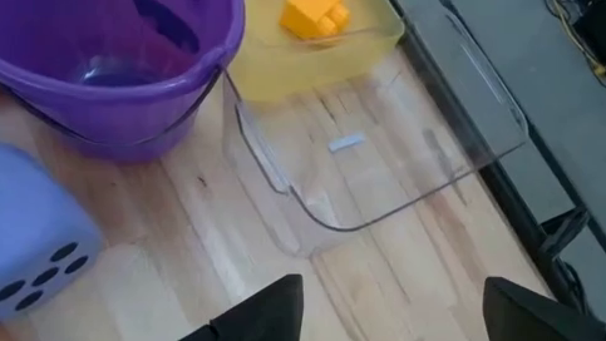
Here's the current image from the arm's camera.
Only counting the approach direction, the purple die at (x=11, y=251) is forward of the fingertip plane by 10 centimetres.
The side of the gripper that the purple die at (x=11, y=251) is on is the left.
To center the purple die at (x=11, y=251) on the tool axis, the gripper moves 20 centimetres left and 4 centimetres down.
